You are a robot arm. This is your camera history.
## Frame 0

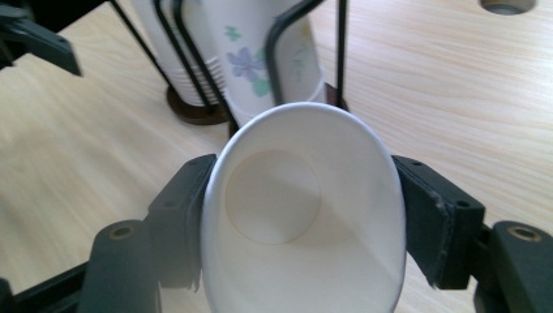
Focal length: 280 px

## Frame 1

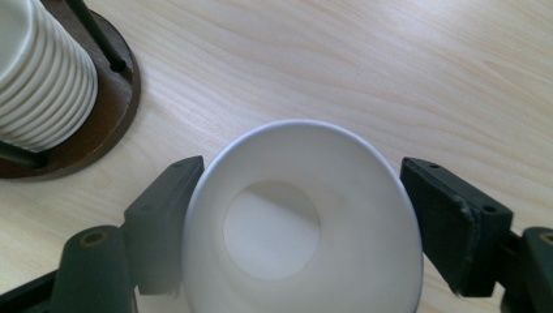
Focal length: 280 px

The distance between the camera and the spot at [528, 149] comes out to 19.1 centimetres.
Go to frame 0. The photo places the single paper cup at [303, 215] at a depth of 12.2 centimetres.
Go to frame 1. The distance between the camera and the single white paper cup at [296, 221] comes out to 16.2 centimetres.
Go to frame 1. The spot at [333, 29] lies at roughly 19.4 centimetres from the camera.
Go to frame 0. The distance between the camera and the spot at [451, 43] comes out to 27.6 centimetres.
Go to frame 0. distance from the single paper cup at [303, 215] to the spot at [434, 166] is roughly 14.1 centimetres
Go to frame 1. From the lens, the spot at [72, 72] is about 13.1 centimetres away.
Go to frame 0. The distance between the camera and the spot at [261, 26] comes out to 14.1 centimetres.
